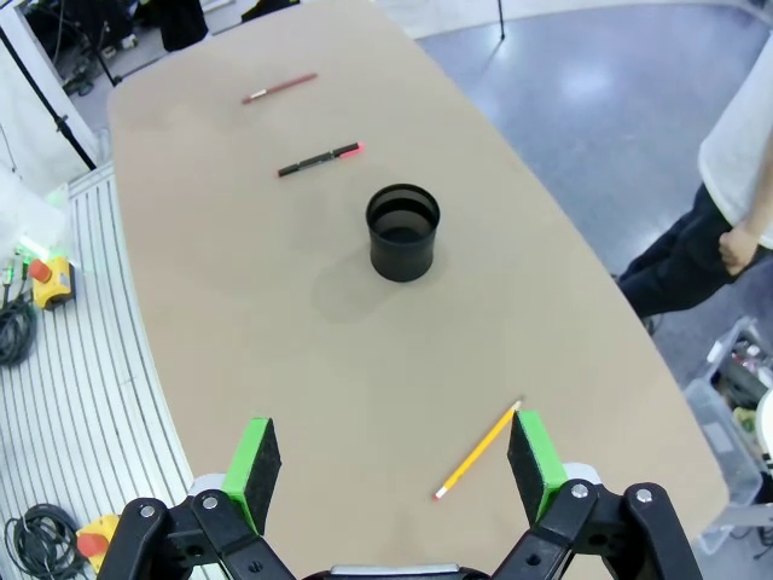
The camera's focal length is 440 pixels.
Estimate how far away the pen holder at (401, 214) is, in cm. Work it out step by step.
Real size ~ 12.1 cm
Edge pixels: (392, 280), (407, 184)
Size in the image = sqrt((407 - 392)**2 + (280 - 184)**2) = 97 px
Distance = focal length * real size / size in the image = 440 * 12.1 / 97 = 54.9 cm
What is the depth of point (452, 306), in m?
0.543
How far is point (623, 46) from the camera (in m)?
2.199
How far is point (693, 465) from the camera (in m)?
0.452
